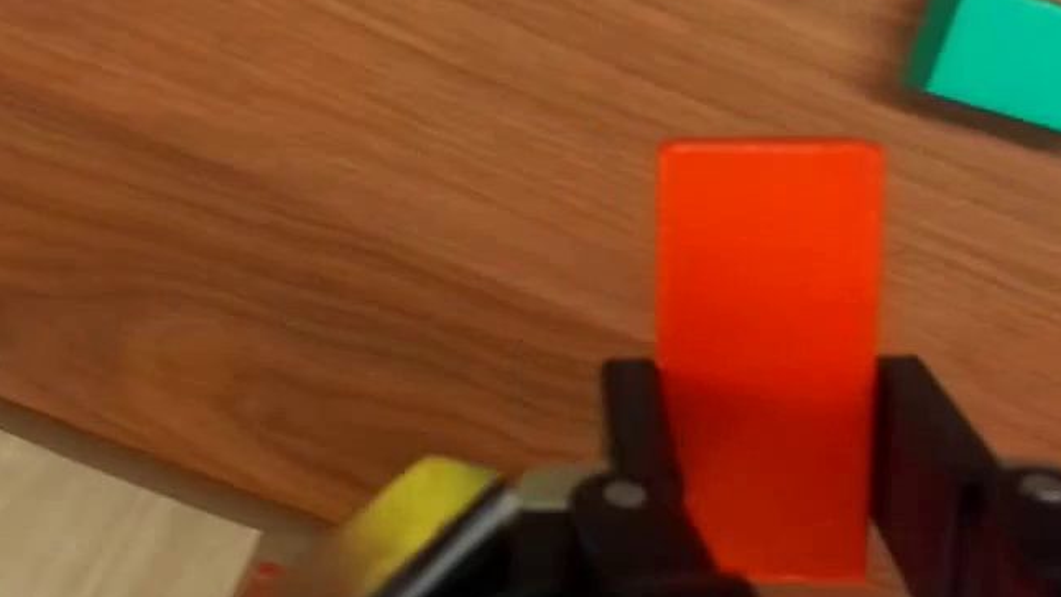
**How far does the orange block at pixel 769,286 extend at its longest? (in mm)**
About 60 mm

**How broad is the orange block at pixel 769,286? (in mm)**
About 29 mm

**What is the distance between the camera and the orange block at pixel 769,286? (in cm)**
About 15.9 cm

